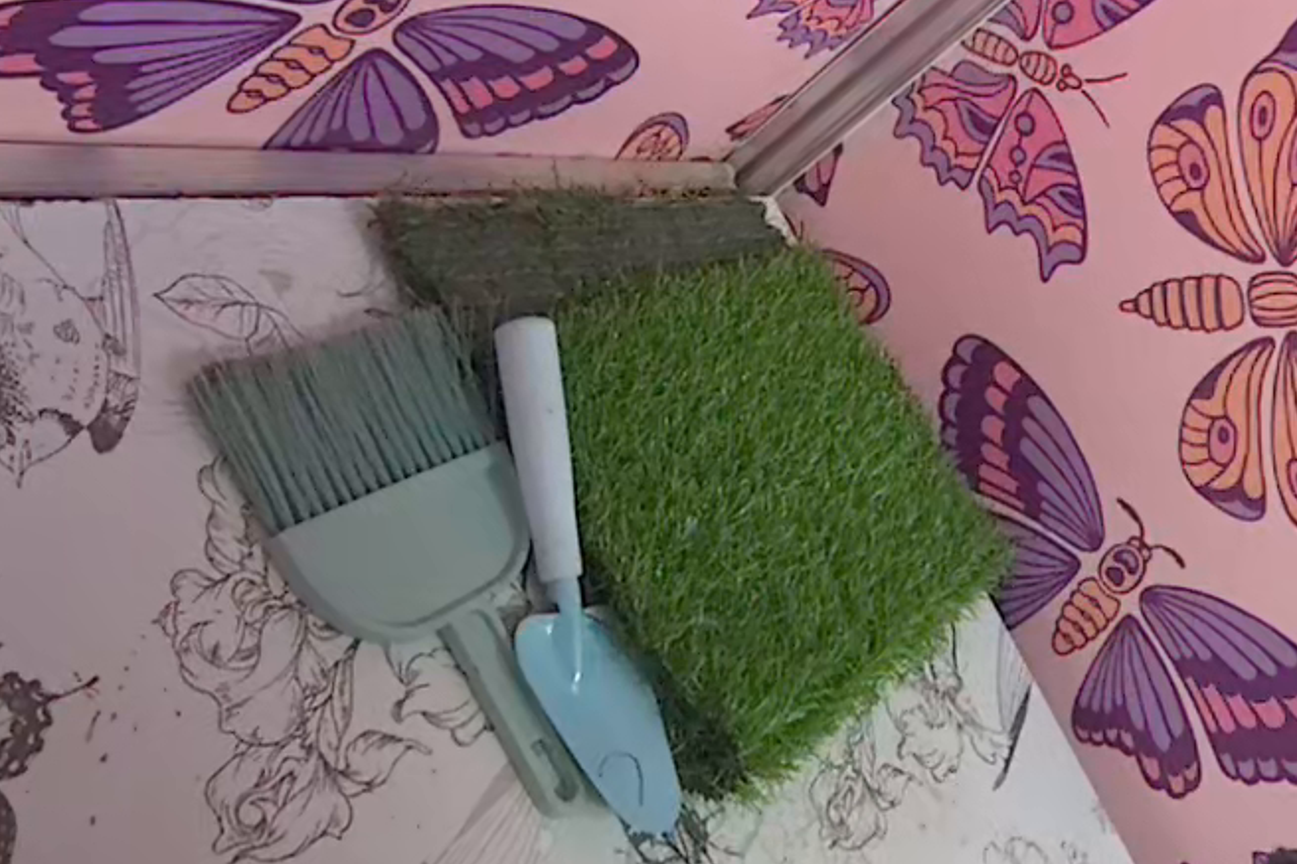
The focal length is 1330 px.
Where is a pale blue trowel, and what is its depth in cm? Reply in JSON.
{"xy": [584, 669], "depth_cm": 53.0}
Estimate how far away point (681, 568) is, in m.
0.585
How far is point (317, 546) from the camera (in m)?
0.466
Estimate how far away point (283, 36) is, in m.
0.527
